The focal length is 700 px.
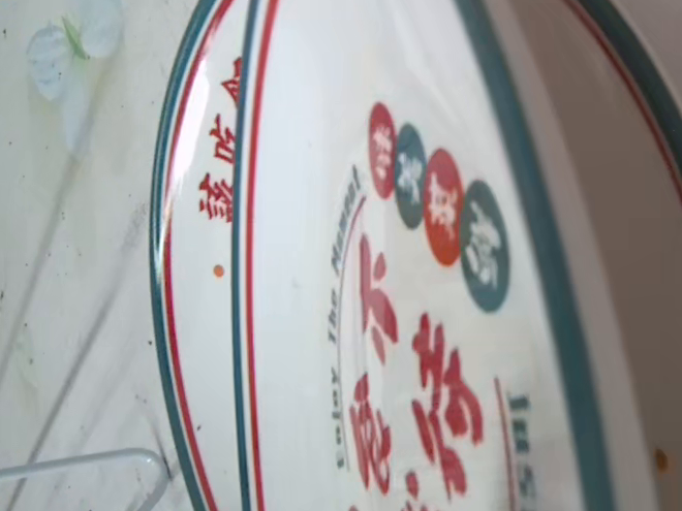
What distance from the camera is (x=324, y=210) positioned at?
0.17 metres

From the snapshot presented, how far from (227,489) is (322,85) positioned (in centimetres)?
13.0

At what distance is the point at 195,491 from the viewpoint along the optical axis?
24.9 cm

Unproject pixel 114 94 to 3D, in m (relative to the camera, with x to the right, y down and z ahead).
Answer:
(-0.089, -0.065, 0.325)

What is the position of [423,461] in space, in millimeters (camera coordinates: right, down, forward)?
(16, 34, 128)

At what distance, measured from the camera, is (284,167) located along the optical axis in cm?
18.8

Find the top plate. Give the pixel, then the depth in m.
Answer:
(388, 222), 0.134 m

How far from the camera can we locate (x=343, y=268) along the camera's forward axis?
0.17 meters

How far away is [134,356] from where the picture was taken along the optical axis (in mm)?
338

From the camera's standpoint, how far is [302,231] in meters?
0.19

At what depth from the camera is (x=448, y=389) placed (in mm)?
113

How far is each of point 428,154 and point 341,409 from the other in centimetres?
7.9

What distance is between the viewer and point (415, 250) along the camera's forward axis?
0.397 feet
